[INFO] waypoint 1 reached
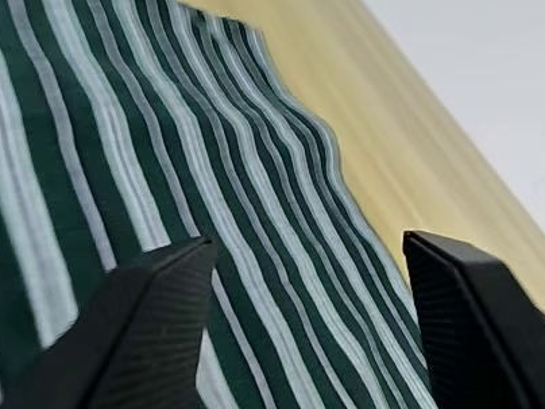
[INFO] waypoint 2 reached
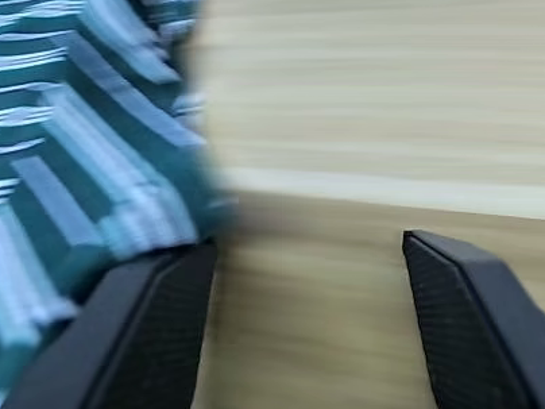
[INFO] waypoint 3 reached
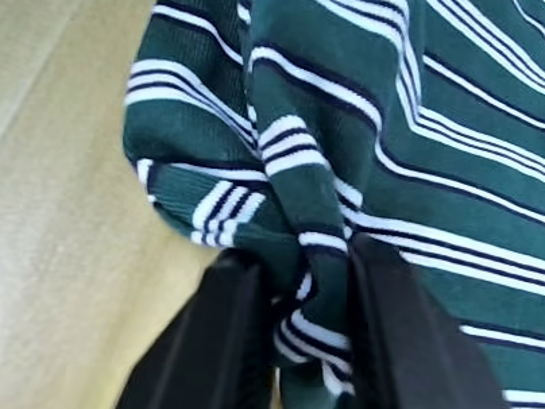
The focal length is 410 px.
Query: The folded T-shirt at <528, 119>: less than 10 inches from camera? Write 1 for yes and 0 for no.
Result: 1
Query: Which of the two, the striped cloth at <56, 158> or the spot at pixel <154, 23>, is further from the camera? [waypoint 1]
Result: the spot at pixel <154, 23>
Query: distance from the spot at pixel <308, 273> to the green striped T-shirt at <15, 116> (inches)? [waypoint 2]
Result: That's roughly 4.9 inches.
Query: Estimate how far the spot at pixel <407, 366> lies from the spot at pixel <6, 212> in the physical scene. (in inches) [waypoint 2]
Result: approx 5.3 inches
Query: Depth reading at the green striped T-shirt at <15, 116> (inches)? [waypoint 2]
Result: About 6.3 inches.
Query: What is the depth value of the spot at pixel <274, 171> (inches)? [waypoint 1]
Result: It's about 9.4 inches away.
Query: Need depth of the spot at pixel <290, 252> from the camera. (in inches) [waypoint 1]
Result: That's 8.3 inches.
